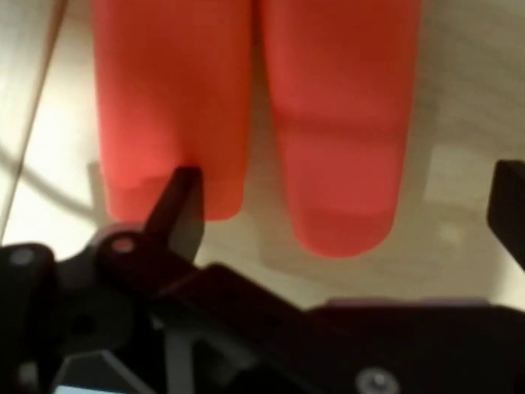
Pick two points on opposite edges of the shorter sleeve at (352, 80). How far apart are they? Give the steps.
Physical size ≈ 3.9 cm
Edge pixels: (267, 85), (415, 78)
Apparent size = √((415 − 267)² + (85 − 78)²) = 148 px
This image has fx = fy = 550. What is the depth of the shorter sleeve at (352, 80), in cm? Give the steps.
Depth = focal length × physical size ÷ apparent size = 550 × 3.9 ÷ 148 = 14.5 cm
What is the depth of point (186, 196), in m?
0.134
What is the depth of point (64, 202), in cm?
17.9
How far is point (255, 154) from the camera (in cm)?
17.7
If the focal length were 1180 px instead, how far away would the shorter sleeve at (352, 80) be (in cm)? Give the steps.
Depth = focal length × physical size ÷ apparent size = 1180 × 3.9 ÷ 148 = 31.1 cm
